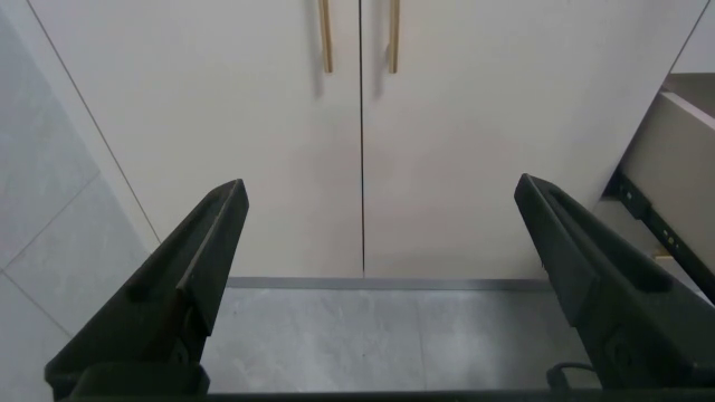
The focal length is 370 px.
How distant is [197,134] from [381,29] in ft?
1.014

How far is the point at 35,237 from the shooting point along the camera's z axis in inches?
18.96

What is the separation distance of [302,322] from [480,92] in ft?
1.957

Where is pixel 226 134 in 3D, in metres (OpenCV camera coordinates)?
(-0.196, -0.115, 0.541)

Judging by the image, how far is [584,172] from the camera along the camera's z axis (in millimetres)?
576

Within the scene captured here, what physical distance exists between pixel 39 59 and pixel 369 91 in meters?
0.444

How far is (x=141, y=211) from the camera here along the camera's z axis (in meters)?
0.642

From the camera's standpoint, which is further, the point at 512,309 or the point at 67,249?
the point at 512,309

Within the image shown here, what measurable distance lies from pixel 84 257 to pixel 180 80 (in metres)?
0.323

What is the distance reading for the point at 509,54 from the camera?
459 mm

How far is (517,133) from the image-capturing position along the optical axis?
0.533 meters

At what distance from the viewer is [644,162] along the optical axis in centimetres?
52.0

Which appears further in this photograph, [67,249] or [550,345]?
[550,345]

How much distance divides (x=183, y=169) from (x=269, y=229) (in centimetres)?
18.1

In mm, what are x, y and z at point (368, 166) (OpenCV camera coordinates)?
(19, -70, 579)

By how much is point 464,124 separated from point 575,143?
17.9 centimetres

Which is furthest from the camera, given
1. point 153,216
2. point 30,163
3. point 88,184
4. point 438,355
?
point 438,355

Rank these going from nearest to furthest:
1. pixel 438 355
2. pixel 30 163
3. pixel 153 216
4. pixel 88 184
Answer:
pixel 30 163 < pixel 88 184 < pixel 153 216 < pixel 438 355

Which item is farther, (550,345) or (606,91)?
(550,345)

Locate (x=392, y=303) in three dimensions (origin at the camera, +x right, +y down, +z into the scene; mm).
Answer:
(85, 215, 839)

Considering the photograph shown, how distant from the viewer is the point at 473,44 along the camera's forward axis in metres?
0.452

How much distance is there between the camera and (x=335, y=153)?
564mm

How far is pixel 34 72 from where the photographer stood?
47.1cm
